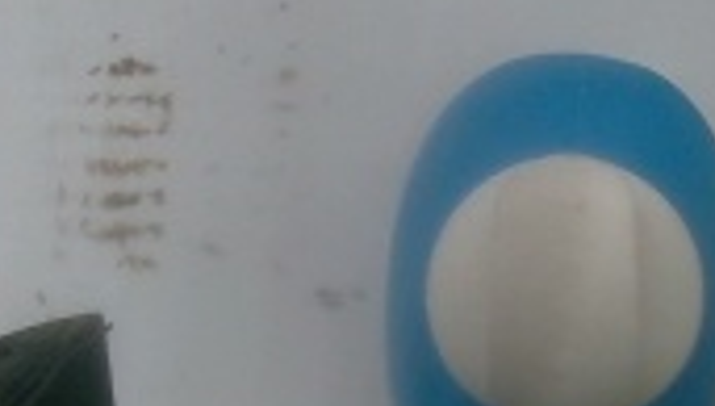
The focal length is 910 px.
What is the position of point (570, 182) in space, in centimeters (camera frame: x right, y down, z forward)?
(2.4, -0.2, 10.0)

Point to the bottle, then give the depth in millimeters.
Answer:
(562,307), 100 millimeters

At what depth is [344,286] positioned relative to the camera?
1.000 feet

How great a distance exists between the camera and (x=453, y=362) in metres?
0.110

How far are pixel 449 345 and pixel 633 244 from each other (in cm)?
2.6

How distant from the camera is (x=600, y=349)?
10.1 centimetres

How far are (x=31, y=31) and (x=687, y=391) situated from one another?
0.924 ft

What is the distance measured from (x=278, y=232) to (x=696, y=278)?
21.9 centimetres

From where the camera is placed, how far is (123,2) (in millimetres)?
325

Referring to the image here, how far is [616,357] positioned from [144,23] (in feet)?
0.841

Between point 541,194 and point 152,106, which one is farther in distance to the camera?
point 152,106

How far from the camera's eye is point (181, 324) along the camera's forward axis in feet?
1.038

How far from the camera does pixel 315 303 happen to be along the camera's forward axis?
307 mm

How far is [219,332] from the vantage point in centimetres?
31.4

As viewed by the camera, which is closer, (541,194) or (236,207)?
(541,194)

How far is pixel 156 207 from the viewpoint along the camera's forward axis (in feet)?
1.050

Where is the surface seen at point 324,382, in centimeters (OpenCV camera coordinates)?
(-1.1, 6.1, 30.5)
